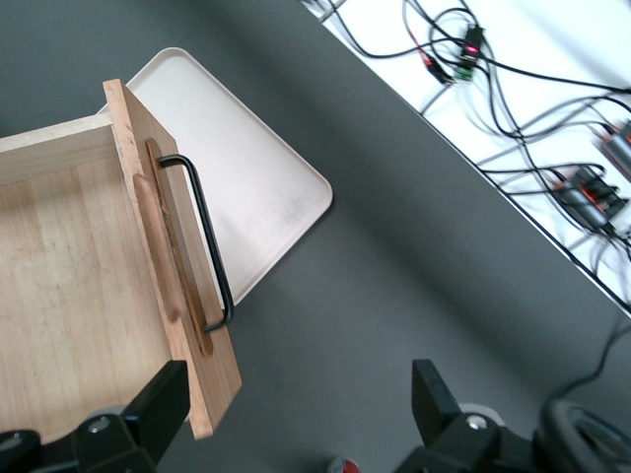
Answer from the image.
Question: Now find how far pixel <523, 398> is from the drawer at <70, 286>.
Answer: 64.3 cm

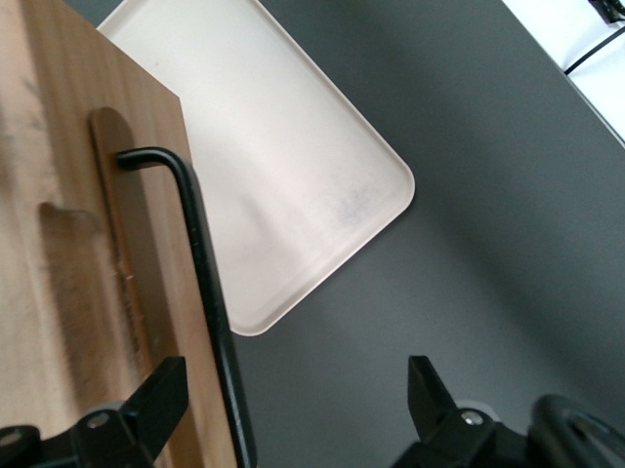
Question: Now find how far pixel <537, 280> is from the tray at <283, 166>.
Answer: 30.5 cm

